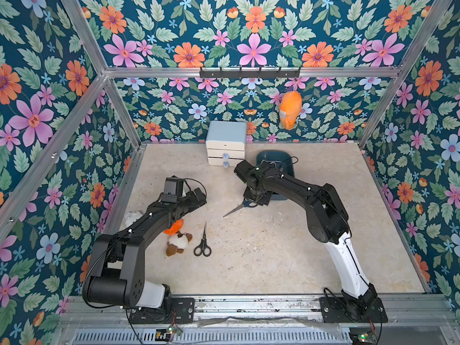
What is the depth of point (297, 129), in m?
1.212
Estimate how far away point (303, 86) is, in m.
1.030
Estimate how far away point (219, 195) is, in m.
1.036
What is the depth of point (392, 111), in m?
1.033
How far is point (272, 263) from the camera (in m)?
0.850
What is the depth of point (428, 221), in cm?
85.7
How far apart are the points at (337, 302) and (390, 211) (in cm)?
49.8
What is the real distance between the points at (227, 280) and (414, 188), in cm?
79.3
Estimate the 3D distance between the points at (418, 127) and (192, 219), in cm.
94.4
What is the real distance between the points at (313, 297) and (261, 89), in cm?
83.0
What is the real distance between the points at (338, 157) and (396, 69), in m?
0.439
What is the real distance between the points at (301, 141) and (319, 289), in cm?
71.7
